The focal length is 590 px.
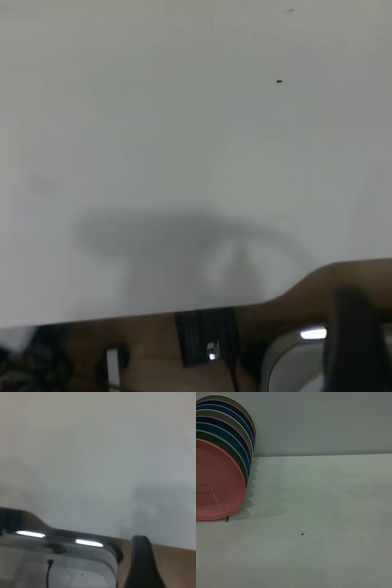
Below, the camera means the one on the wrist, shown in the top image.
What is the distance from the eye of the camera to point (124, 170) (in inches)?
16.44

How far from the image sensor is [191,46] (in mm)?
419

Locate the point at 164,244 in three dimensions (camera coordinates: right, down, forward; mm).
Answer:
(-22, 34, 417)

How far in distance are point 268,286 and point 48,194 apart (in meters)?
0.17

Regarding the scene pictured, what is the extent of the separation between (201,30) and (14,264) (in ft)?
0.68

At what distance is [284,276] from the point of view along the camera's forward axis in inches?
16.45

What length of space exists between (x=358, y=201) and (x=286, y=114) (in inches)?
3.20

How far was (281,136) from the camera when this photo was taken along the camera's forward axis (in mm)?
419

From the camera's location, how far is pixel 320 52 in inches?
16.53

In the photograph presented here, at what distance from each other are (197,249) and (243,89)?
0.387 feet

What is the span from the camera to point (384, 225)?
0.42 m

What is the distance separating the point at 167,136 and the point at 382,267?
182mm

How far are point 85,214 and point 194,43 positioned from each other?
142 mm

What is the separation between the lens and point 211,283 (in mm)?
417

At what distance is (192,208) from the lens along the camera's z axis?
1.370ft

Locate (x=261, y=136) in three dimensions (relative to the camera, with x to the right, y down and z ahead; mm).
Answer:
(46, -42, 419)

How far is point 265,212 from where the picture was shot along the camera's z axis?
1.371 feet

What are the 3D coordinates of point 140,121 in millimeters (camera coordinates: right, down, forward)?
(-39, -53, 418)
